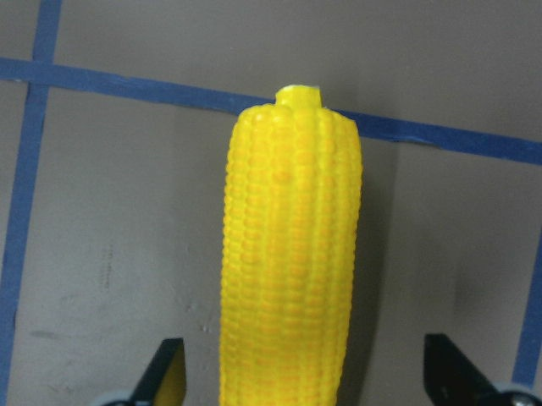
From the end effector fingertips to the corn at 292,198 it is 7 cm.
